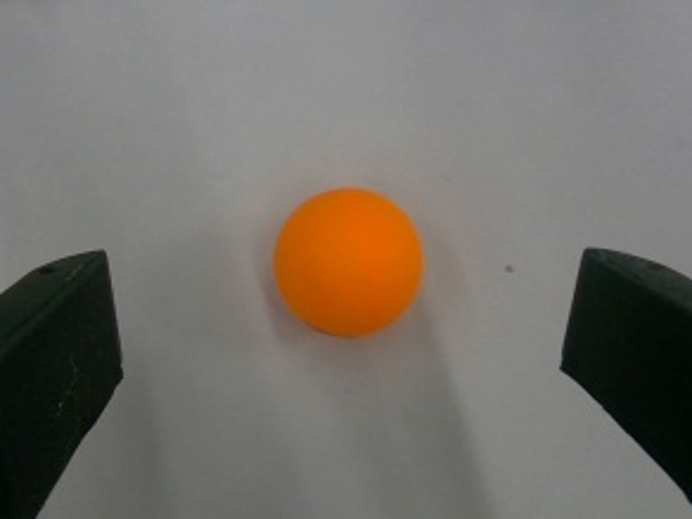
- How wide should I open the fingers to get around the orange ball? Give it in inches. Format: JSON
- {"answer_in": 1.5}
